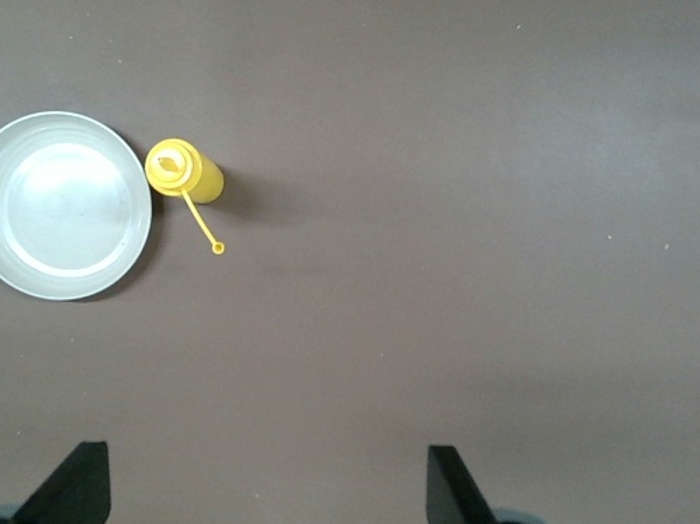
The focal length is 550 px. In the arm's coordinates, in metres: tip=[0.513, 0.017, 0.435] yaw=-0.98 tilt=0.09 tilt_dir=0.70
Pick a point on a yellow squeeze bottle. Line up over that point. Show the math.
Yellow squeeze bottle: at (179, 169)
Where the gripper would land: (299, 302)
Gap right in the image ≈ -0.093 m
Gap up in the image ≈ 0.126 m
Image right, in the arm's axes = (cos(yaw), sin(yaw)) = (cos(-0.98), sin(-0.98)) = (0.557, -0.830)
Image up, in the arm's axes = (-sin(yaw), cos(yaw)) = (0.830, 0.557)
Move = gap right · image right + gap up · image up = -0.093 · (0.557, -0.830) + 0.126 · (0.830, 0.557) = (0.053, 0.147) m
Goal = tip + move = (0.513, 0.017) + (0.053, 0.147) = (0.566, 0.164) m
Distance to move = √(0.053² + 0.147²) = 0.156 m
Lined up before the move (within 0.02 m)? 0.156 ≥ 0.02, so no
